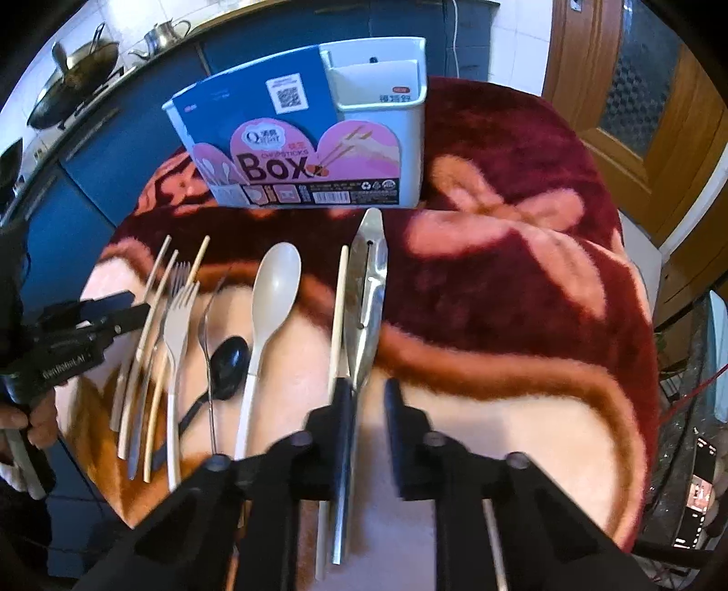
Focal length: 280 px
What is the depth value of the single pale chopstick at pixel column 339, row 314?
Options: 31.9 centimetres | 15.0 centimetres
15.0 centimetres
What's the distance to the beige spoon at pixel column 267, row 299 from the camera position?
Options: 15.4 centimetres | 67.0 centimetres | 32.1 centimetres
15.4 centimetres
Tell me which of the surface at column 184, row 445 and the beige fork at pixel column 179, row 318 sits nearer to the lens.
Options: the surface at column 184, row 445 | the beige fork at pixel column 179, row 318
the surface at column 184, row 445
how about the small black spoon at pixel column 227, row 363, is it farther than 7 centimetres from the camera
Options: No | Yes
Yes
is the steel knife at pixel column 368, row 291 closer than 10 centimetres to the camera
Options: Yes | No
No
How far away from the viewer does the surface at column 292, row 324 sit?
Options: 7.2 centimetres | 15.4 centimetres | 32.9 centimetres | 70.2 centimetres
15.4 centimetres
